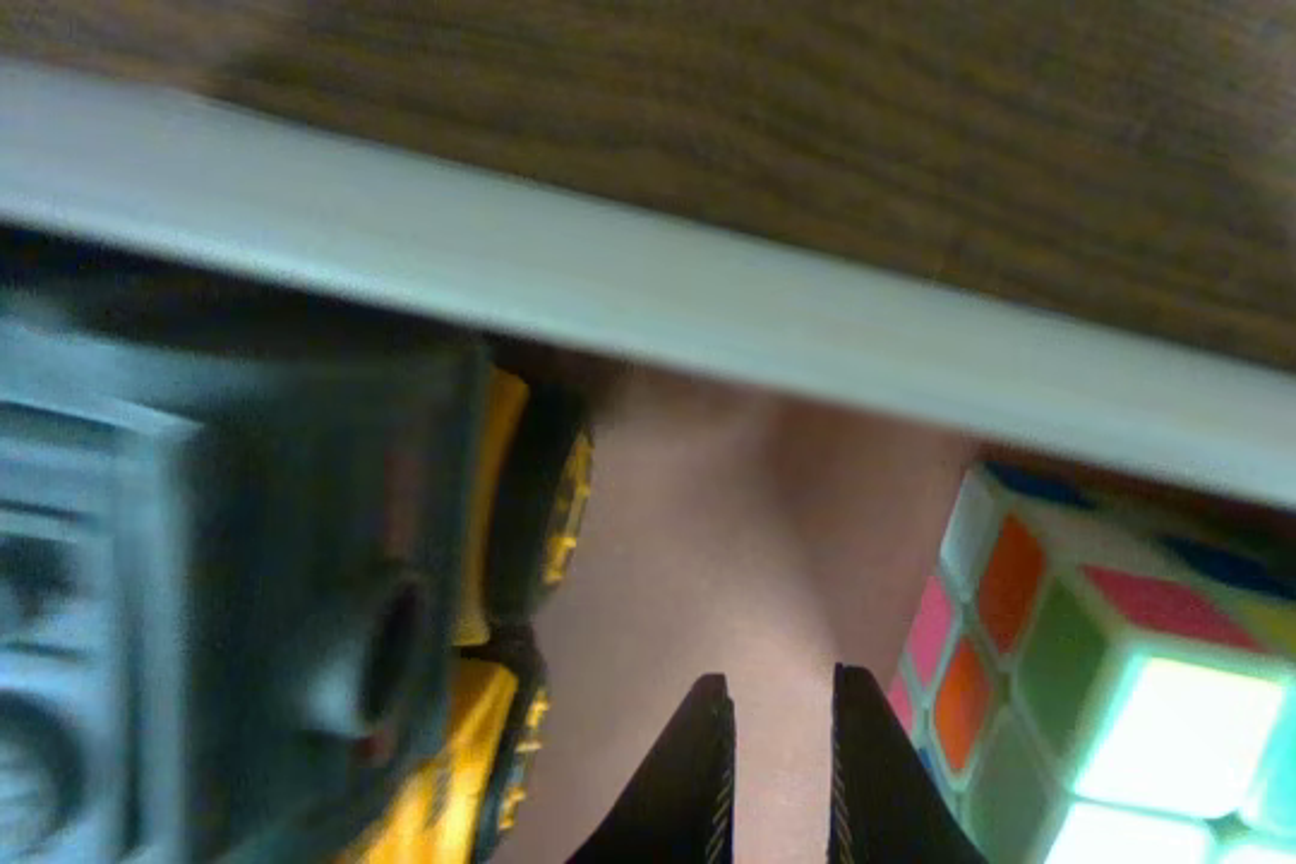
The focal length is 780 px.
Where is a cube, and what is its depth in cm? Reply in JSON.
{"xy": [1148, 685], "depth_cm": 7.5}
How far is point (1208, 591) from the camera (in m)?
0.092
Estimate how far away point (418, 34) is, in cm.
10.9
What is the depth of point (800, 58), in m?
0.111
